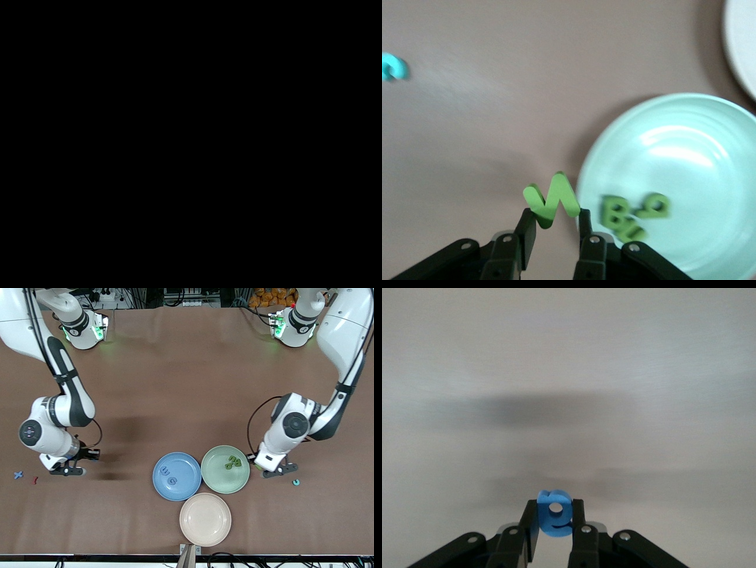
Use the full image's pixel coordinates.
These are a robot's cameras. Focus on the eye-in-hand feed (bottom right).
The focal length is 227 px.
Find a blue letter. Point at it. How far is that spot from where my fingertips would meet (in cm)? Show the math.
Where the fingertips would meet: at (555, 510), depth ≈ 16.4 cm
Blue letter: at (556, 521), depth ≈ 14.2 cm
Ahead = object depth − fingertip depth = 14.2 − 16.4 = -2.2 cm
Right of the fingertips ≈ 0.2 cm
Down from the fingertips ≈ -0.1 cm
Distance = √(ahead² + right² + down²) = √((-2.2)² + 0.2² + (-0.1)²) = 2.2 cm
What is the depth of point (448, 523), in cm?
23.5
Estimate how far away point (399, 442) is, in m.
0.23
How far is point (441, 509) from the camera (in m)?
0.23
